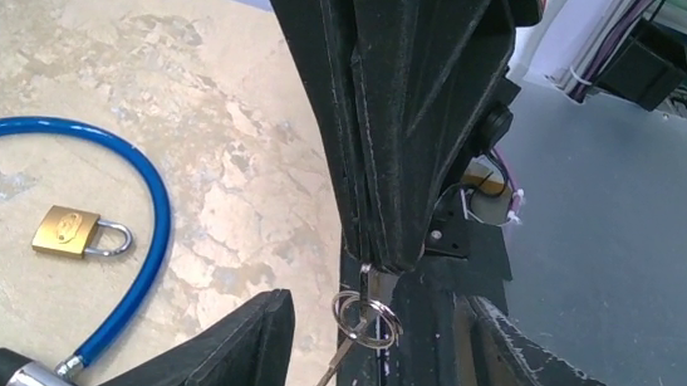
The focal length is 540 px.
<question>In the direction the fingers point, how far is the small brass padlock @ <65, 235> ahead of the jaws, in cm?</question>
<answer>Around 15.7 centimetres forward.</answer>
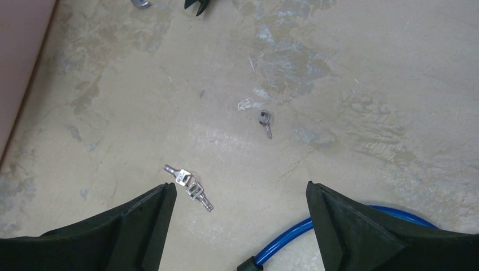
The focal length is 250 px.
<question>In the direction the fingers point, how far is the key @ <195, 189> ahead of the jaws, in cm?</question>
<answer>Around 8.5 centimetres forward.</answer>
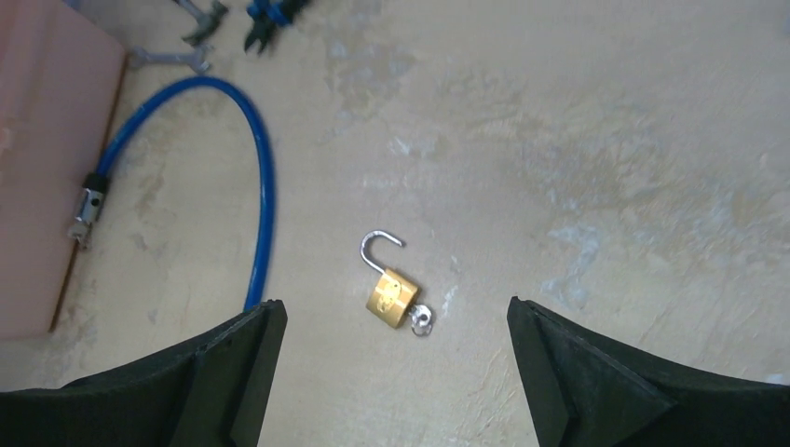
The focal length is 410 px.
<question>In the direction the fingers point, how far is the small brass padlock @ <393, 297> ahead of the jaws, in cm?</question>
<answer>Around 9.0 centimetres forward.</answer>
